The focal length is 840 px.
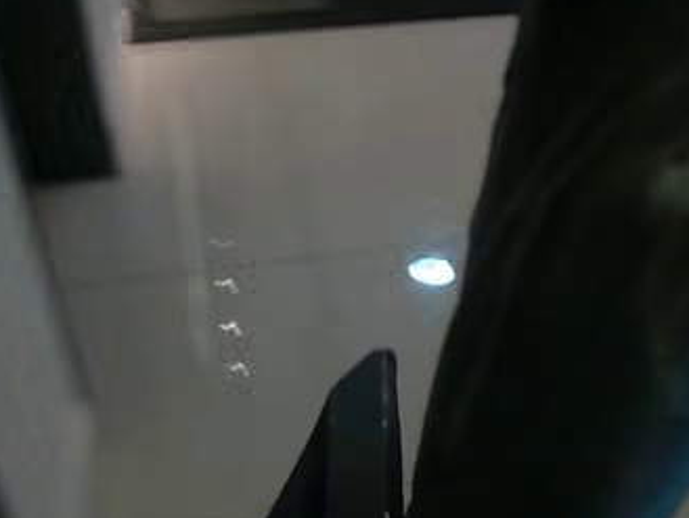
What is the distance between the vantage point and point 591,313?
0.05m

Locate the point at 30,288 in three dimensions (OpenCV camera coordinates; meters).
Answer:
(-0.325, 0.031, 0.879)

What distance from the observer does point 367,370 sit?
0.09 meters

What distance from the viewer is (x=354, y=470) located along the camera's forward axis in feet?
0.26

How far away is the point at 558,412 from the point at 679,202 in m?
0.02

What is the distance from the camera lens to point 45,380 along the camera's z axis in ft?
2.88

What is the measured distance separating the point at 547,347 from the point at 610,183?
1.1cm

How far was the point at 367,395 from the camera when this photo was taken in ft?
0.29

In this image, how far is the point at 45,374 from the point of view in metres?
0.88

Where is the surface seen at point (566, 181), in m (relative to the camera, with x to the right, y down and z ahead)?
(0.013, -0.004, 0.048)

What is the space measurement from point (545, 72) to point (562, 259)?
11mm

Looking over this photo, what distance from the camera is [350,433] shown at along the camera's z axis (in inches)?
3.32

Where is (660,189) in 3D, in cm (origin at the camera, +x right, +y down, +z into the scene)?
(1.7, -0.4, 4.3)

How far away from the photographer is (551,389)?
0.05 meters

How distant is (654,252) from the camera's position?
0.147 feet
